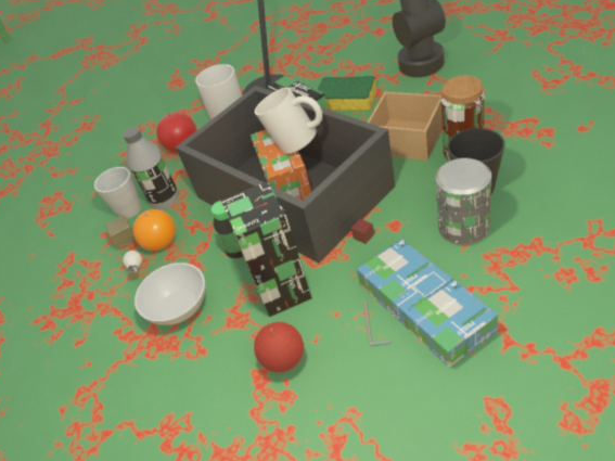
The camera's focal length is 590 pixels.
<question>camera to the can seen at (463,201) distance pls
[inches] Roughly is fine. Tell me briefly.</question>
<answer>Close to 32 inches.</answer>
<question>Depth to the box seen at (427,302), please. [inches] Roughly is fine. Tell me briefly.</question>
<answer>Its depth is about 31 inches.</answer>
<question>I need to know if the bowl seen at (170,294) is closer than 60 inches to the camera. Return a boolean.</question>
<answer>True</answer>
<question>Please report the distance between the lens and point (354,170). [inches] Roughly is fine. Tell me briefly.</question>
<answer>Its depth is about 35 inches.</answer>
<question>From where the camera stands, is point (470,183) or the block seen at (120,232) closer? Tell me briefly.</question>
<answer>The closer one is point (470,183).</answer>
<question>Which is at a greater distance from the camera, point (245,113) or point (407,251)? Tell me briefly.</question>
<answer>That's point (245,113).</answer>
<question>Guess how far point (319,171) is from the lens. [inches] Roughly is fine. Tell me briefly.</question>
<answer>Estimated at 42 inches.</answer>
